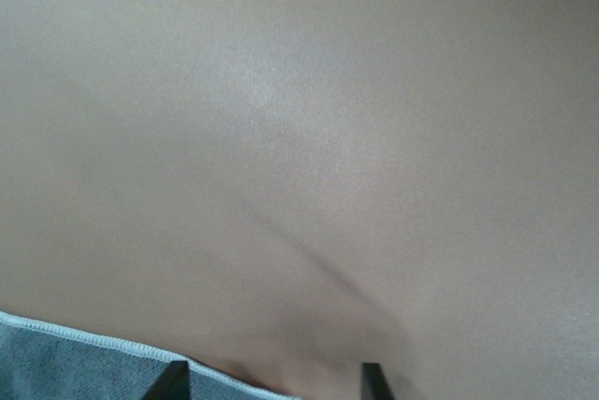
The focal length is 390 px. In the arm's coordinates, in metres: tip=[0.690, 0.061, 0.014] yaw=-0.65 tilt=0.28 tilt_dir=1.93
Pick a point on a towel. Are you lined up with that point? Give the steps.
Towel: pixel (50, 372)
Spot straight below the gripper: (289, 365)
Offset right in the picture ≈ -0.134 m
Offset up in the picture ≈ -0.011 m
Picture right, in the arm's axes = (cos(yaw), sin(yaw)) = (cos(-0.65), sin(-0.65)) = (0.796, -0.605)
Picture up, in the arm's axes = (-sin(yaw), cos(yaw)) = (0.605, 0.796)
Move = offset right · picture right + offset up · picture up = -0.134 · (0.796, -0.605) + (-0.011) · (0.605, 0.796) = (-0.113, 0.072) m
New position = tip + move = (0.690, 0.061) + (-0.113, 0.072) = (0.577, 0.133) m
Length of the move = √((-0.113)² + 0.072²) = 0.134 m
Lined up (within 0.02 m)? 0.134 ≥ 0.02, so no
